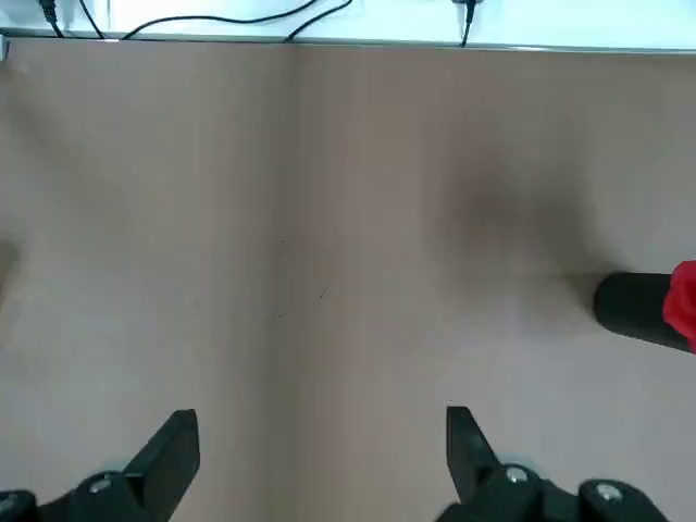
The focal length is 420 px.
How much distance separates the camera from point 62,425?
2.068ft

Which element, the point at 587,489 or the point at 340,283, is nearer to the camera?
the point at 587,489

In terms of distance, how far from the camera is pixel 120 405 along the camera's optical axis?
0.631 meters

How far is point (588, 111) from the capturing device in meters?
0.642

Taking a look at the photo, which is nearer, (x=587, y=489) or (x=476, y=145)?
(x=587, y=489)

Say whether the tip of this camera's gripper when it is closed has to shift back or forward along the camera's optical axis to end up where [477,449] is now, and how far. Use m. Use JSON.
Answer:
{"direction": "back", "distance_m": 0.046}

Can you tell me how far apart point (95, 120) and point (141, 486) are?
26.86 inches

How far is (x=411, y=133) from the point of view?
2.096ft

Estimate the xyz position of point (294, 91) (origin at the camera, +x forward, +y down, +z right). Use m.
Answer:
(0.637, -0.260, -0.084)

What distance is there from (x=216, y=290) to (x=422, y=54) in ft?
1.562

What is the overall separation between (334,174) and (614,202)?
0.432 m

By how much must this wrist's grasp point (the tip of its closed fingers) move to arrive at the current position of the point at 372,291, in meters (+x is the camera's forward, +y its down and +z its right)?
(0.481, -0.011, 0.043)

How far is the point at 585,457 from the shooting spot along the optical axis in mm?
638

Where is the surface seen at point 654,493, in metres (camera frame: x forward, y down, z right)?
(0.639, 0.351, 0.464)

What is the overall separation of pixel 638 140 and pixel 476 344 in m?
0.400

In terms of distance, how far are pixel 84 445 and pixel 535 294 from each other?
0.721 m

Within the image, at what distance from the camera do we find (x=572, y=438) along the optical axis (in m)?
0.638

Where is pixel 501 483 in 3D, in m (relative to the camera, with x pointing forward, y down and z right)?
(0.093, 0.049, 0.034)

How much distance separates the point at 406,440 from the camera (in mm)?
637

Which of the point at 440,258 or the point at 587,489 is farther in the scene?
the point at 440,258

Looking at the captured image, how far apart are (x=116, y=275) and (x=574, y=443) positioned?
2.432ft

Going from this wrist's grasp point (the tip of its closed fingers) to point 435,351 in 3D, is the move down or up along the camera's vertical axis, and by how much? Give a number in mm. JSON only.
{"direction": "down", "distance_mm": 80}

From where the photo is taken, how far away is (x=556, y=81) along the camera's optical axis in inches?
25.26

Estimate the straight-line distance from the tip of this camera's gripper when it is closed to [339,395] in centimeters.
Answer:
50.2

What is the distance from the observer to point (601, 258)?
640mm
